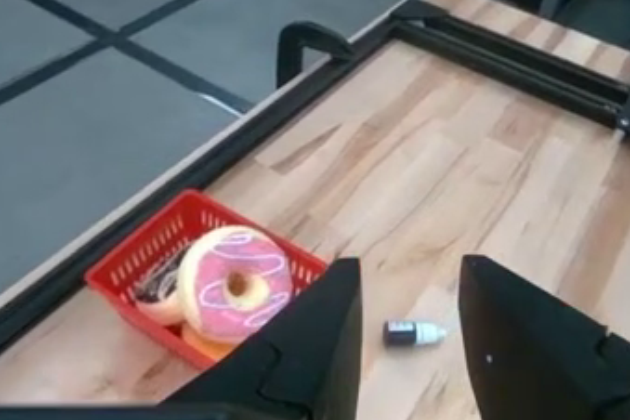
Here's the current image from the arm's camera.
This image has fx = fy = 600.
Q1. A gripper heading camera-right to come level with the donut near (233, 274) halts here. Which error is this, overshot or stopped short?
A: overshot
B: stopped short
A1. A

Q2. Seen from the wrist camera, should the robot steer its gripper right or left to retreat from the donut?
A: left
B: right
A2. B

